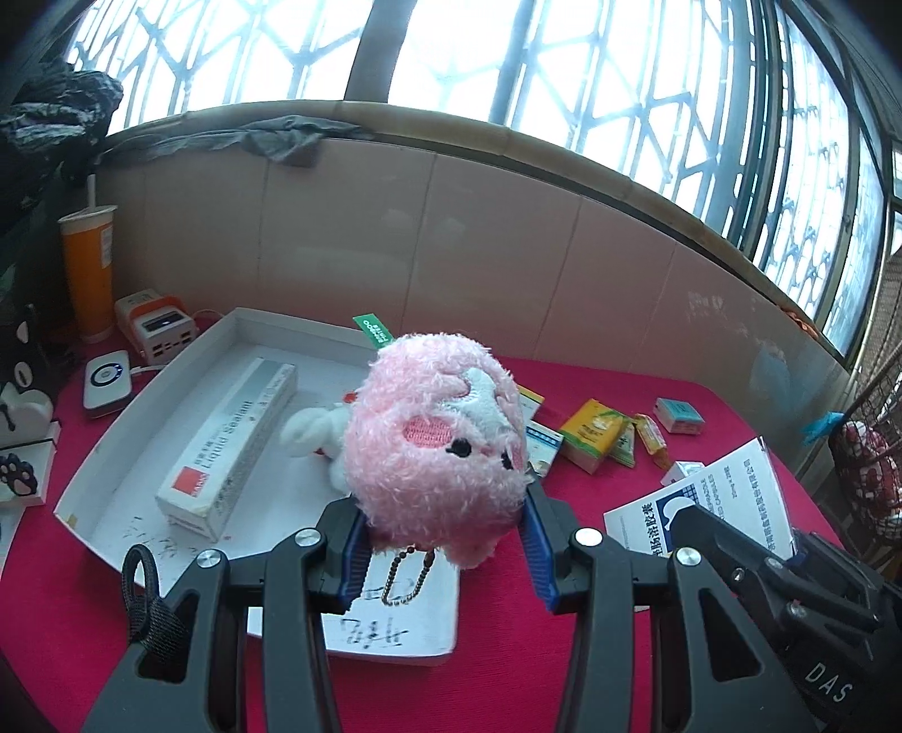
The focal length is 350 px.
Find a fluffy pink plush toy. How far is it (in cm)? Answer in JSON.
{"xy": [427, 446], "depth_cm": 8.6}
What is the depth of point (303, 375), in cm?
33.9
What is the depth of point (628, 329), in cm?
51.0
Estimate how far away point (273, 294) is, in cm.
39.6
